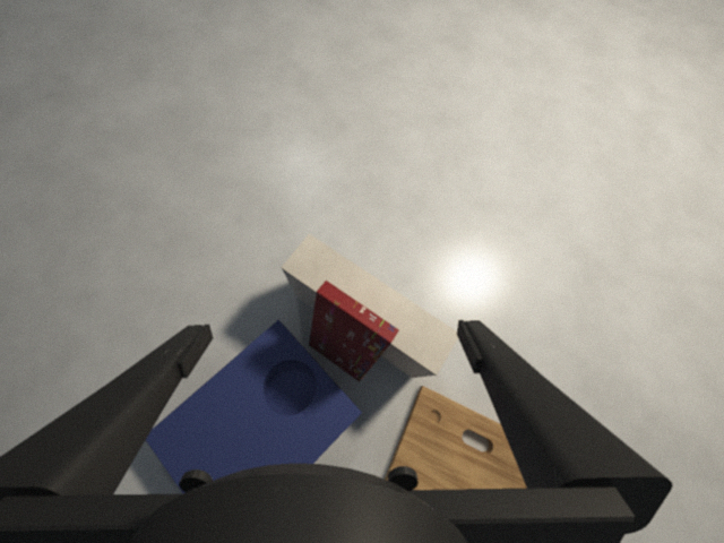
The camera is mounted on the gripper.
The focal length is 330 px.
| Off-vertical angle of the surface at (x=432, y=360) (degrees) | 90 |
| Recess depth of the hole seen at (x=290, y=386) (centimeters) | 1.0 |
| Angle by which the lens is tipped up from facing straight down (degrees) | 20 |
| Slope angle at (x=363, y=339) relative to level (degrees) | 76 |
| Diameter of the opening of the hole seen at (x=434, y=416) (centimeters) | 1.1 |
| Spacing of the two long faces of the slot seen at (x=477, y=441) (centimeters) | 1.2 |
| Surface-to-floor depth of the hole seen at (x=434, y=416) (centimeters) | 0.3 |
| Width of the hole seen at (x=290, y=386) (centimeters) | 4.4 |
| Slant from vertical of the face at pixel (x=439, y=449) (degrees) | 90 |
